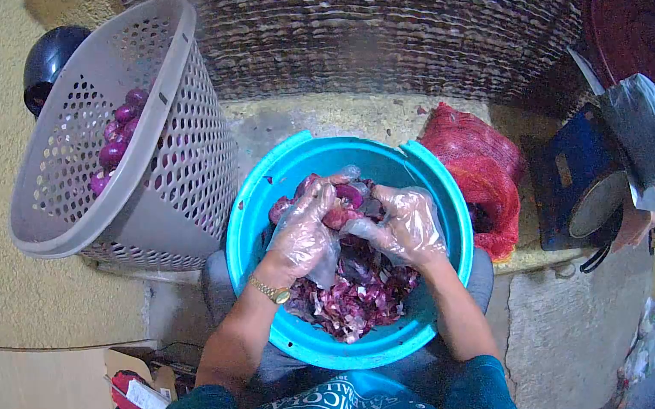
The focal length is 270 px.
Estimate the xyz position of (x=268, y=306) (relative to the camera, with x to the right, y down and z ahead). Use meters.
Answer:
(-0.076, 0.136, 0.329)

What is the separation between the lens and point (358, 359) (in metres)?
0.36

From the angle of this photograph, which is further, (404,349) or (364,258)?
(364,258)

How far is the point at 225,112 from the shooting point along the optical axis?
689 millimetres

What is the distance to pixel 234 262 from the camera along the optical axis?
0.39 m

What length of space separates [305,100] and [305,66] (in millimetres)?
116

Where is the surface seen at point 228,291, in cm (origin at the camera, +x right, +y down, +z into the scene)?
(-15.0, 13.4, 37.1)

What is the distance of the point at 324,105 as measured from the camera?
688 mm

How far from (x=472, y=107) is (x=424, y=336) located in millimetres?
677

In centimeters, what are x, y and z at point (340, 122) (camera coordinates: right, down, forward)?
(3.6, -21.3, 67.3)

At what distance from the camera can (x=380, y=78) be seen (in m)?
0.63

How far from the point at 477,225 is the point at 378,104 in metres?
0.42

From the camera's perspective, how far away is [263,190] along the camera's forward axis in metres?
0.44

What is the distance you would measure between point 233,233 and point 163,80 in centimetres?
25.1

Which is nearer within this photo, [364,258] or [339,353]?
[339,353]

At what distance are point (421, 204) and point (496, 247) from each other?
263 mm

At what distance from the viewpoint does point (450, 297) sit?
333 millimetres

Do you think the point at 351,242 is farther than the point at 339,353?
Yes

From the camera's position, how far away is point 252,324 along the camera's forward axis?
327 millimetres

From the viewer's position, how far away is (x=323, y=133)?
662 millimetres

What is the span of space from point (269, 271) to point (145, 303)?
2.789ft
